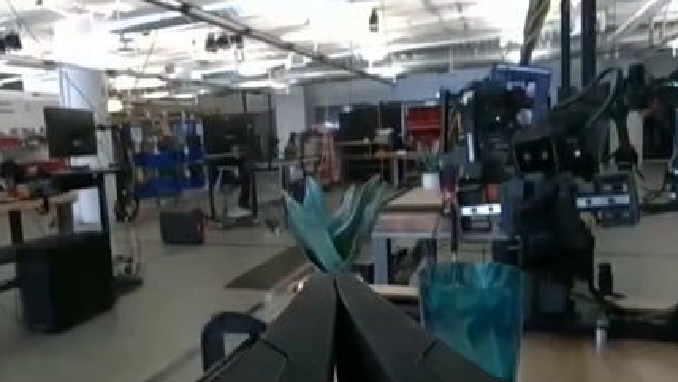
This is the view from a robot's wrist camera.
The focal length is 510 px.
> Please report the distance between the lens and the spot at 412,192.
roughly 2.14 m
> Which one is farther, camera-wise: the spot at 95,236 or the spot at 563,251?
the spot at 95,236
> What's nearer the camera in this picture, the spot at 127,257 or the spot at 330,248?
the spot at 330,248
